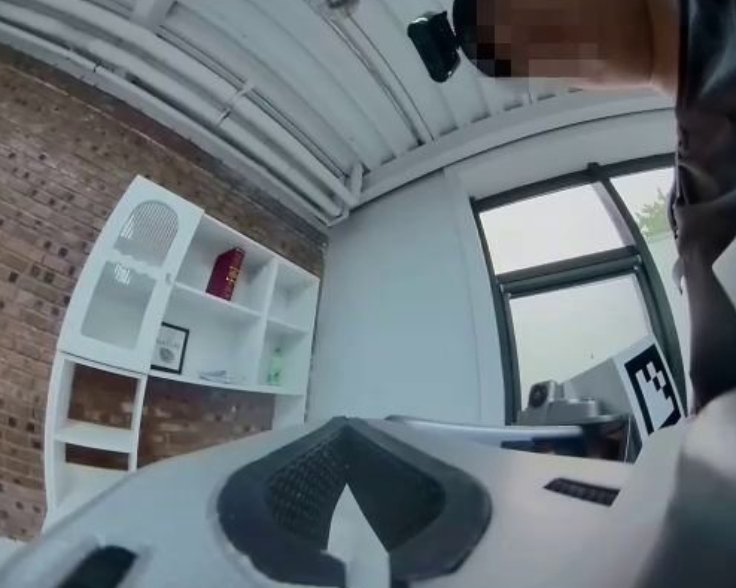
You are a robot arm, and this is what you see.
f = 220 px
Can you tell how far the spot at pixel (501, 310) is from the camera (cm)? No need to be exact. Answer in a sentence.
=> The z-distance from the camera to the spot at pixel (501, 310) is 120 cm.
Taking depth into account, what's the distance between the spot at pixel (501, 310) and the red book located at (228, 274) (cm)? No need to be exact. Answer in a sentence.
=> The spot at pixel (501, 310) and the red book located at (228, 274) are 141 cm apart.
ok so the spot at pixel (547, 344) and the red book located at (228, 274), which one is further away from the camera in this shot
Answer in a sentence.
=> Seen from the camera, of the spot at pixel (547, 344) and the red book located at (228, 274) the further one is the spot at pixel (547, 344).
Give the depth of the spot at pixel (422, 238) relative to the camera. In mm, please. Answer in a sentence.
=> The camera sees the spot at pixel (422, 238) at a depth of 1398 mm.
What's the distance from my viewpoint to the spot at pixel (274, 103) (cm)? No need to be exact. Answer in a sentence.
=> The camera is separated from the spot at pixel (274, 103) by 119 cm.
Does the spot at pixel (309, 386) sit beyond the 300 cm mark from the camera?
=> No
